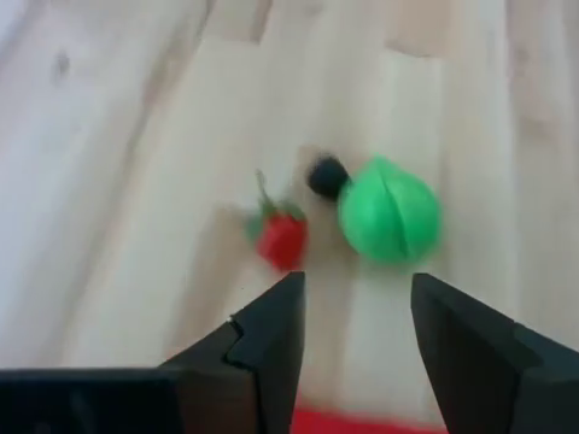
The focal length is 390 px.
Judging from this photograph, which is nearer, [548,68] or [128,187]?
[128,187]

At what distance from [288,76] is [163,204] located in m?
0.13

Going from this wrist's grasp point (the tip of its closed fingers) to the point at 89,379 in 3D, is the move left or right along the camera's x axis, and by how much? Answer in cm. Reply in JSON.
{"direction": "left", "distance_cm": 3.8}

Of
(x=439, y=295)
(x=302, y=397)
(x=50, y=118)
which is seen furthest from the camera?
(x=50, y=118)

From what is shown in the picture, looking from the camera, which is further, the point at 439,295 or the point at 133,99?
the point at 133,99

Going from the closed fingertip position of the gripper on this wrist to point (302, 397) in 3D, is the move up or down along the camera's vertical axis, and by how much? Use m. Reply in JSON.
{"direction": "down", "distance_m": 0.075}

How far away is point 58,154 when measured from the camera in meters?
0.26

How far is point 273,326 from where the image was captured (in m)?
0.07

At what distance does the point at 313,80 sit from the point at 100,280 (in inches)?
7.80

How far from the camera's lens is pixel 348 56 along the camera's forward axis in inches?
12.16

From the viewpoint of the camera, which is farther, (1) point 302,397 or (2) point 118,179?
(2) point 118,179

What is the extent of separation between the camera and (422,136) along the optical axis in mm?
279

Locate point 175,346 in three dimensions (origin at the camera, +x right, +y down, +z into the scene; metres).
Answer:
(-0.060, 0.069, 0.213)

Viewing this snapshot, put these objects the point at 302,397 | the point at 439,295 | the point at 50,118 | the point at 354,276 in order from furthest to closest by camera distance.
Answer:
the point at 50,118 → the point at 354,276 → the point at 302,397 → the point at 439,295

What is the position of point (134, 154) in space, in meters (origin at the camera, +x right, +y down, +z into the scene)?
(-0.099, -0.040, 0.260)

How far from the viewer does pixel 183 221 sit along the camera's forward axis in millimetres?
245

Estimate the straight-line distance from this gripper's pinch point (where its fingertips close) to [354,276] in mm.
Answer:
129

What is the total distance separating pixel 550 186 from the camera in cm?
26.6

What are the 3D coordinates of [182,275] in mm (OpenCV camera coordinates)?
(-62, 34, 234)

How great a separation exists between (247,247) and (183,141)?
8.6cm

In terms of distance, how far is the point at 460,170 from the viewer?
268 millimetres

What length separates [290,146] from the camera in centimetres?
26.9

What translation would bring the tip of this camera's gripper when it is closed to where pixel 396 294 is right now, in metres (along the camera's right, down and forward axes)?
(0.044, 0.026, 0.121)

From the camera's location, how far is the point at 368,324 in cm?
22.1

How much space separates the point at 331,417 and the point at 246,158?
16.4 cm

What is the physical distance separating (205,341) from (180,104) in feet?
0.79

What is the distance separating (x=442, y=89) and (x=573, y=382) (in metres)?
0.30
